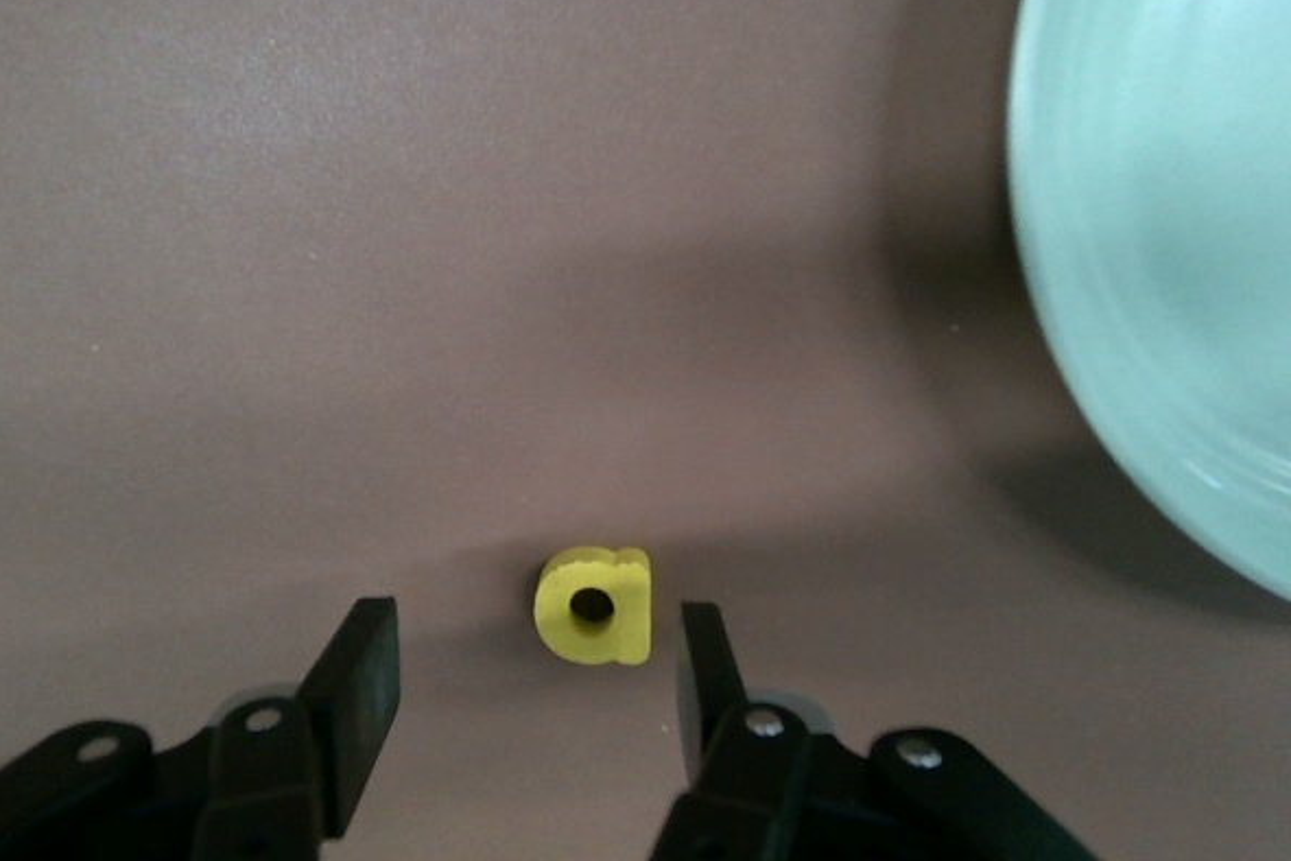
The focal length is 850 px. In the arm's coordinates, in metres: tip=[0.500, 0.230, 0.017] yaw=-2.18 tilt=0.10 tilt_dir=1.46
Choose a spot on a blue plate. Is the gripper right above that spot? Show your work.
Blue plate: pixel (1152, 53)
Where the gripper would land: (553, 605)
Error right in the picture ≈ 0.112 m
Error up in the picture ≈ 0.111 m
Picture right, in the arm's axes = (cos(yaw), sin(yaw)) = (cos(-2.18), sin(-2.18)) = (-0.572, -0.820)
Picture up, in the arm's axes = (-sin(yaw), cos(yaw)) = (0.820, -0.572)
Move = error right × picture right + error up × picture up = 0.112 × (-0.572, -0.820) + 0.111 × (0.820, -0.572) = (0.027, -0.155) m
New position = tip + move = (0.500, 0.230) + (0.027, -0.155) = (0.527, 0.075) m
Distance to move = √(0.027² + (-0.155)²) = 0.157 m
Lined up (within 0.02 m)? 0.157 ≥ 0.02, so no
